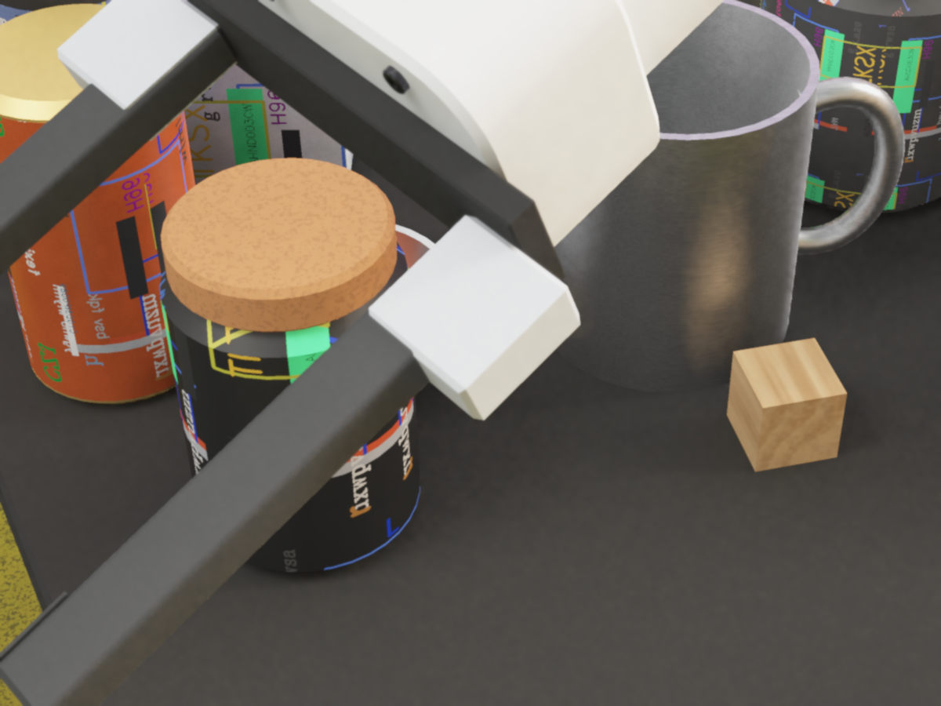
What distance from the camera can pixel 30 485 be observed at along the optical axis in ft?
1.873

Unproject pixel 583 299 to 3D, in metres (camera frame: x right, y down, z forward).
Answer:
(0.038, -0.018, 0.588)

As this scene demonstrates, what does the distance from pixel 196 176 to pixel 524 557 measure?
0.775 feet

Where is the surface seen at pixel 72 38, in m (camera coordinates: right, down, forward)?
(-0.073, -0.058, 0.321)

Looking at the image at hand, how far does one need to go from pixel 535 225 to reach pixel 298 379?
4.4cm

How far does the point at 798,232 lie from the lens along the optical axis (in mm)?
592

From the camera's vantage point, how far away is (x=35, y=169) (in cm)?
30.8

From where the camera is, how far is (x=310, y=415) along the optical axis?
0.875 feet

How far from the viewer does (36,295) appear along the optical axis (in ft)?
1.871

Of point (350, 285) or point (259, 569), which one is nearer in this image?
point (350, 285)

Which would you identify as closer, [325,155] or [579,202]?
[579,202]

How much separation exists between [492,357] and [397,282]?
0.022 metres

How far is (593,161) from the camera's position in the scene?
0.954ft

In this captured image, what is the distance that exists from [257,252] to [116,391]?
0.135 m

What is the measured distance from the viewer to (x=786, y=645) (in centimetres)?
51.3

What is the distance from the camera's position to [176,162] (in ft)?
1.827

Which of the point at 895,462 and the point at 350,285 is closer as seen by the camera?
the point at 350,285
